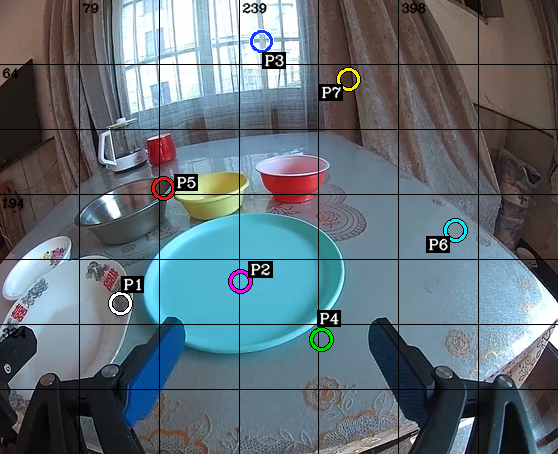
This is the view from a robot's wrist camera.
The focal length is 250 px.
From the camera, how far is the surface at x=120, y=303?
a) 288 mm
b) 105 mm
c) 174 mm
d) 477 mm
c) 174 mm
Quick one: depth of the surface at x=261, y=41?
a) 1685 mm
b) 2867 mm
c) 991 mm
c) 991 mm
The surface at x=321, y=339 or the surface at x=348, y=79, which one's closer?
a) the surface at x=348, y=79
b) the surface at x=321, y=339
b) the surface at x=321, y=339
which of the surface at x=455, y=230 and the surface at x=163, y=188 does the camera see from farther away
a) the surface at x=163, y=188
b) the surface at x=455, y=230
a) the surface at x=163, y=188
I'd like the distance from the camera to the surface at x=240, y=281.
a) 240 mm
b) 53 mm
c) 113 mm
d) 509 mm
a) 240 mm
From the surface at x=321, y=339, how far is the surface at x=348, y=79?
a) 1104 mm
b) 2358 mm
a) 1104 mm
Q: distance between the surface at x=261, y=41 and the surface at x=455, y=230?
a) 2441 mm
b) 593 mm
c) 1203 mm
c) 1203 mm
